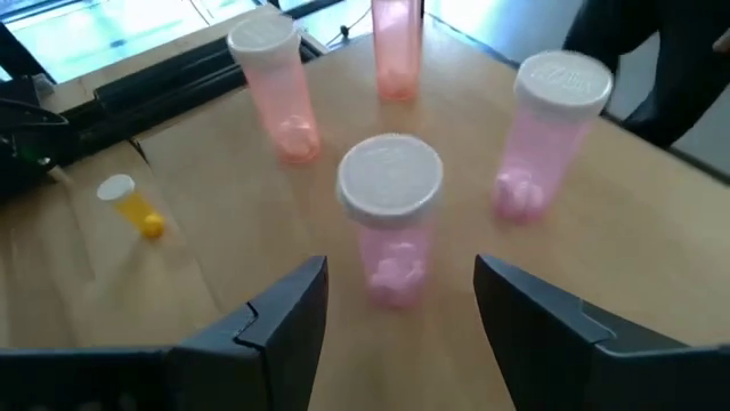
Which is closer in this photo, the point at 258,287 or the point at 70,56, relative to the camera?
the point at 258,287

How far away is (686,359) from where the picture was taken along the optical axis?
4.3 centimetres

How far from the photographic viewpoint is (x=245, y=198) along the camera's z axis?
170mm

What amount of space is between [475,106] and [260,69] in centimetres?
11.2

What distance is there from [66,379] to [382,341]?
0.336ft

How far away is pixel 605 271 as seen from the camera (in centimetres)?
13.7

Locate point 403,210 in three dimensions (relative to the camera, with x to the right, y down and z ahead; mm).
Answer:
(7, 1, 87)

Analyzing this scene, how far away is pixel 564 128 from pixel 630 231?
64 millimetres

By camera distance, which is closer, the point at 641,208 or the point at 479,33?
the point at 641,208

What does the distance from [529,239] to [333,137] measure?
105 millimetres

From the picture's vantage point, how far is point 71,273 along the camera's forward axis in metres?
0.325

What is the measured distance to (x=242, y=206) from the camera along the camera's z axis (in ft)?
0.550

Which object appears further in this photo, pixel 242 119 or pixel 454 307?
pixel 242 119

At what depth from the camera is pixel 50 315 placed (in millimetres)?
302

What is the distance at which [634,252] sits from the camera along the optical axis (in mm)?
140

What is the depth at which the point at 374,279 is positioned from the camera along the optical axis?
0.125 metres

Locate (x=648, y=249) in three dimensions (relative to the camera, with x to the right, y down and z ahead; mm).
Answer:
(106, 17, 141)
